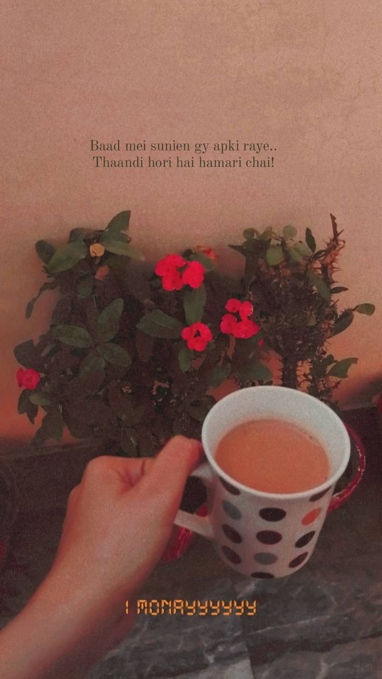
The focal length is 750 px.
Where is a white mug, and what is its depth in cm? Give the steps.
Pixel: (260, 513)
Endpoints: (247, 575), (287, 388)
Apparent size = √((287 − 247)² + (575 − 388)²) = 191 px
Physical size ≈ 10.8 cm
Depth = focal length × physical size / apparent size = 750 × 10.8 / 191 = 42.4 cm
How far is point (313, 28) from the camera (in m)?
0.47
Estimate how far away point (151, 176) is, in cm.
53.1
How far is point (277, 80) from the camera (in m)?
0.49
